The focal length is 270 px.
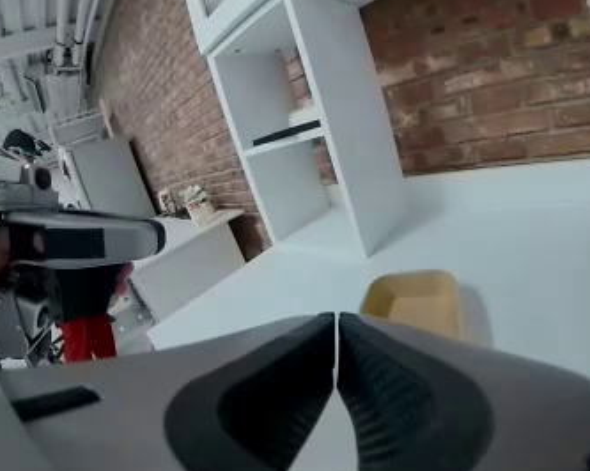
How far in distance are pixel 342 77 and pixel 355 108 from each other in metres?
0.07

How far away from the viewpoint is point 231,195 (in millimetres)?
1413

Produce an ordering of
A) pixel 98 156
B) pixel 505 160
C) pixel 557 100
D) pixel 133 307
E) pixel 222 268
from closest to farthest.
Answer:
pixel 557 100
pixel 505 160
pixel 222 268
pixel 98 156
pixel 133 307

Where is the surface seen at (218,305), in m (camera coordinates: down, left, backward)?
(0.144, 0.155, -0.550)

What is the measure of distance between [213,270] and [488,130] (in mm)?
1236

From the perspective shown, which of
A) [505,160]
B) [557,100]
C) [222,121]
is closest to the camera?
[557,100]

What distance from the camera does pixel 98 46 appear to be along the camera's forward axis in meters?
2.14

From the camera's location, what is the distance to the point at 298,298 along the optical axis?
480mm

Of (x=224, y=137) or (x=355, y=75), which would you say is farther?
(x=224, y=137)

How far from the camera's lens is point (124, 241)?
173mm

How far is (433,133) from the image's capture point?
581mm

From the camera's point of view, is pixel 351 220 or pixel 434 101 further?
pixel 434 101

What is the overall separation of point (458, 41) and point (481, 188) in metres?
0.34

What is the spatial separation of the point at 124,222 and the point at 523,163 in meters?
0.72

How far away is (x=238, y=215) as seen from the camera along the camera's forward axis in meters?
1.46

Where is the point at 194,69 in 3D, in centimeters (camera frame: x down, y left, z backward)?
(-79.7, 52.9, -114.4)

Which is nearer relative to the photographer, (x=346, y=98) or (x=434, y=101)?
(x=346, y=98)

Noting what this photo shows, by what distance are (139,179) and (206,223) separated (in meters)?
1.46

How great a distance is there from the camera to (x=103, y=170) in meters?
2.07

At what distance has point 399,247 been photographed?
50.3cm

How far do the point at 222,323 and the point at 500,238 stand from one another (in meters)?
0.52

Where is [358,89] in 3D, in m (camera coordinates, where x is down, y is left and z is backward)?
(-0.290, -0.124, -0.468)

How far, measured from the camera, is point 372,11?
507mm
